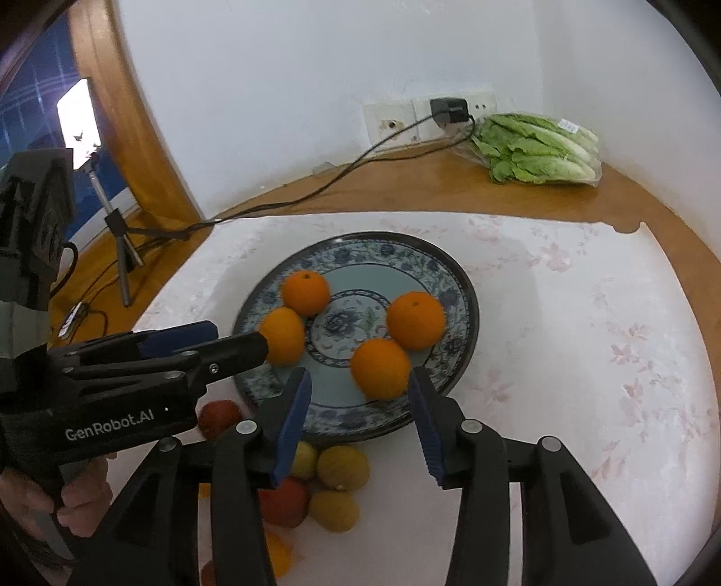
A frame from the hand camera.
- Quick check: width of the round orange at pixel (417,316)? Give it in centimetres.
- 3.4 cm.
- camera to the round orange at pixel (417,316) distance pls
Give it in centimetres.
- 15.2 cm.
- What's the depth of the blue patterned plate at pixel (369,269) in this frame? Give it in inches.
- 9.0 in.
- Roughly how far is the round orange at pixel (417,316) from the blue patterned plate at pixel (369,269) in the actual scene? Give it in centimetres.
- 8.9 cm.
